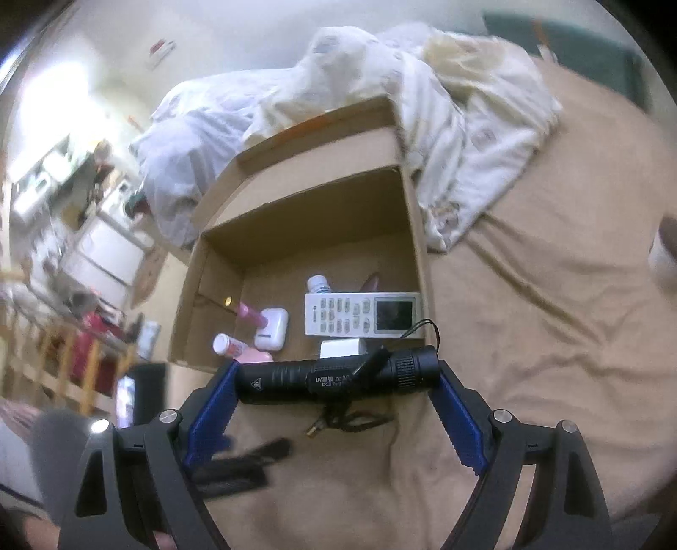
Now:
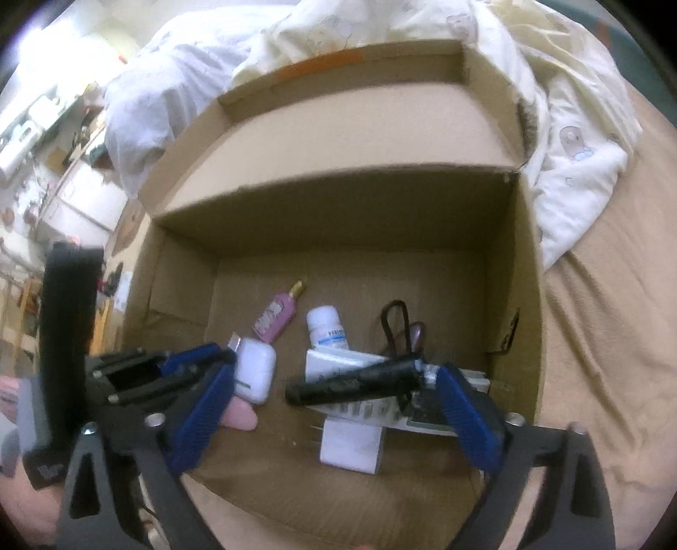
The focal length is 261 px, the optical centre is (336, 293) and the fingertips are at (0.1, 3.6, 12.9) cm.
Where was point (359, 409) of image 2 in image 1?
[341, 326]
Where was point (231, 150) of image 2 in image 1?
[250, 191]
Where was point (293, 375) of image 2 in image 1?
[301, 326]
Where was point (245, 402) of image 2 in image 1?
[266, 351]
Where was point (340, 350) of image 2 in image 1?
[326, 293]
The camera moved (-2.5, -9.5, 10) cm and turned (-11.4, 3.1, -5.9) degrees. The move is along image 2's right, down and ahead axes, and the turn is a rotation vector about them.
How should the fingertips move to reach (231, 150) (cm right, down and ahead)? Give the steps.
Match in image 1: (250, 191)
Lens distortion: too large to triangulate
Depth ≈ 19.8 cm
Right of the camera ≈ -9.7 cm
Down from the camera ≈ -13.1 cm
Offset = (right, down, depth) - fingertips = (-9.7, -13.1, 19.8) - (0.1, 3.6, 12.9) = (-9.8, -16.7, 6.9) cm
Would closing now pinch that exact spot? no
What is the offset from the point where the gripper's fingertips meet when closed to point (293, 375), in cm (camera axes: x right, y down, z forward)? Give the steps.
Match in image 1: (301, 326)
Lens distortion: small
With the camera's turn undone = (301, 326) rotated by (11.4, -3.1, 5.9) degrees = (286, 269)
Parallax in y = 269 - 375 = -106 px
Pixels from centre = 269 - 293 = -24 px
Depth = (focal length × move down - pixels from centre × move ahead) / parallax = (261 × (-9.5) - (-24) × 10) / (-106) = (-2479.5 - (-240)) / (-106) = -2239.5 / (-106) = 21.1 cm
Right of the camera ≈ -3.6 cm
Down from the camera ≈ 7.0 cm
Offset = (right, down, depth) - fingertips = (-3.6, 7.0, 21.1) - (0.1, 3.6, 12.9) = (-3.7, 3.4, 8.2) cm
Would closing now pinch that exact spot? no
